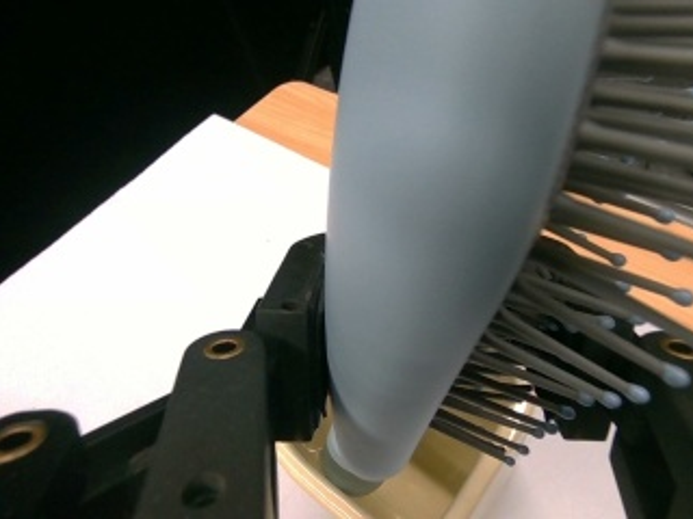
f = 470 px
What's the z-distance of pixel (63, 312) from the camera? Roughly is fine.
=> 15 inches.
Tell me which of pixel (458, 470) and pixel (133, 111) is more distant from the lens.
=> Pixel (133, 111).
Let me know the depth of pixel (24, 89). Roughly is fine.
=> 35 inches.
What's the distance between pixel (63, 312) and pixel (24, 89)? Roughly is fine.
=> 28 inches.
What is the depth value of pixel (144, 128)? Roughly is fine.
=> 43 inches.
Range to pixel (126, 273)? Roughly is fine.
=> 15 inches.
